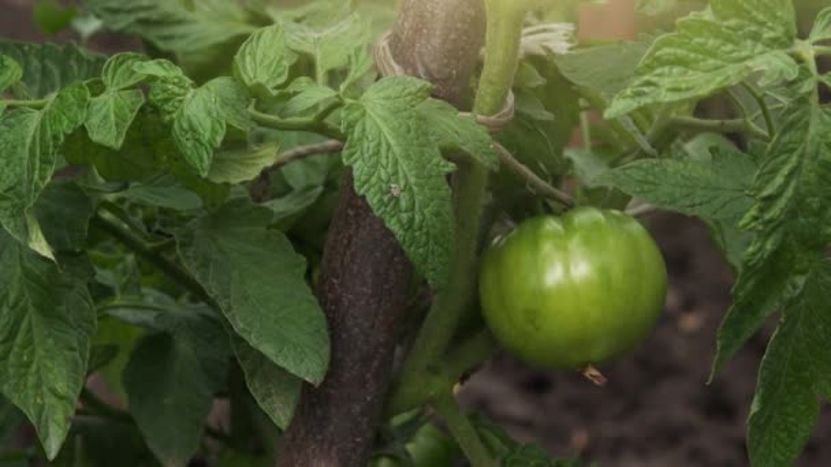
**which one closer to camera, the plant branch @ x=152, y=257 or the tomato leaf @ x=403, y=171?**
Closer: the tomato leaf

**Measure the hairy stem @ x=533, y=179 to the tomato leaf @ x=403, y=171, straight line. Roughly is fine.**
Roughly 12 centimetres in a straight line.

**Kindly provide the distance between the plant branch @ x=152, y=257 and the green tomato @ x=573, y=288. Roughly is fine.**
About 18 centimetres, straight-line.

**depth of the green tomato @ x=573, y=288
Roughly is fine.**
76 centimetres.

